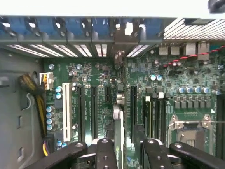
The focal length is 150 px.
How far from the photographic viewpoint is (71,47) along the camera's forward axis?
0.15 meters

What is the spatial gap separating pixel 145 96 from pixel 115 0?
16.2 cm

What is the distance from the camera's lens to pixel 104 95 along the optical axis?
23.2 centimetres

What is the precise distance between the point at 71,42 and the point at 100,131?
154 millimetres

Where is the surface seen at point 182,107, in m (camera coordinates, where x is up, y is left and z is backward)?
(-0.036, -0.110, -0.239)

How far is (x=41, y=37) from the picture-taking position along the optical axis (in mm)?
127

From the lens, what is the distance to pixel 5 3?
85 millimetres

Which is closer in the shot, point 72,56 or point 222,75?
point 72,56

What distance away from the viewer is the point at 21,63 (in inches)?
7.19

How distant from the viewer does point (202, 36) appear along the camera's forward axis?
0.607 feet

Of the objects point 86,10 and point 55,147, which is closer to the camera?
point 86,10

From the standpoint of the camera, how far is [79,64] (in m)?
0.23

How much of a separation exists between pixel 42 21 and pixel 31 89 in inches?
3.37

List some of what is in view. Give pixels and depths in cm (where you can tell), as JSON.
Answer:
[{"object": "green motherboard", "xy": [100, 101], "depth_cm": 23.9}, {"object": "gpu", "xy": [118, 104]}]

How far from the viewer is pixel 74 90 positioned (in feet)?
0.75

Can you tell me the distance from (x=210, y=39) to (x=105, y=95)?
0.16 m

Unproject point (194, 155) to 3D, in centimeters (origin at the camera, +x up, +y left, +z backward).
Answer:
(-4.0, -4.7, -8.6)
